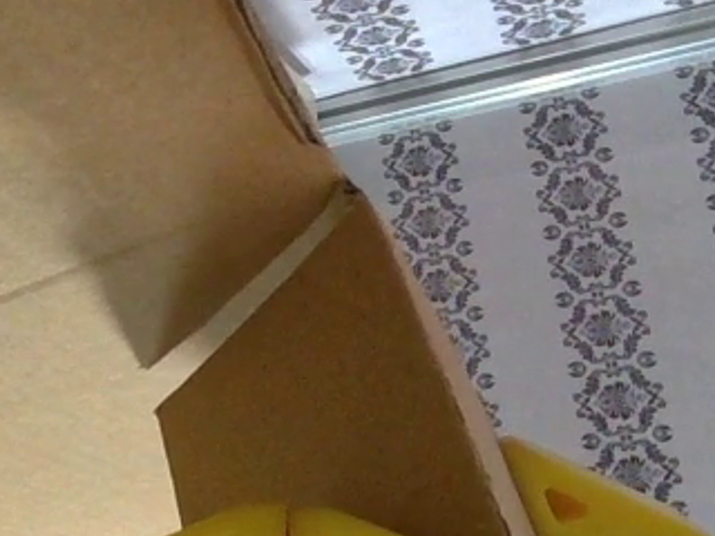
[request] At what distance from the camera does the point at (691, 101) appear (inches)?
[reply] about 30.4 inches
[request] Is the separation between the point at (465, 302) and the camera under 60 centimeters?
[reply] no
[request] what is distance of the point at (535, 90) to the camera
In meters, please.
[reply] about 0.806 meters
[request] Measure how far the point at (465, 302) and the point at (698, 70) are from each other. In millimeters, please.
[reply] about 283 millimeters
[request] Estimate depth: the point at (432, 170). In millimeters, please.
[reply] about 826 millimeters
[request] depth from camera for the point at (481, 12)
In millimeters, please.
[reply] about 722 millimeters
